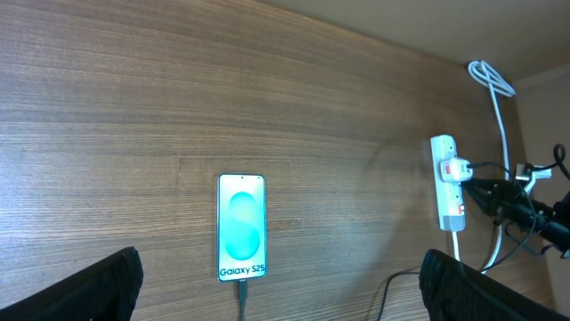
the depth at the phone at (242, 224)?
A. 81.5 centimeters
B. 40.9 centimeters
B.
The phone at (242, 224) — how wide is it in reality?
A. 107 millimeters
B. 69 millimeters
B.
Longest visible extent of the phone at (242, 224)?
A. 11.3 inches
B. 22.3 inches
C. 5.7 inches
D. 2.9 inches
C.
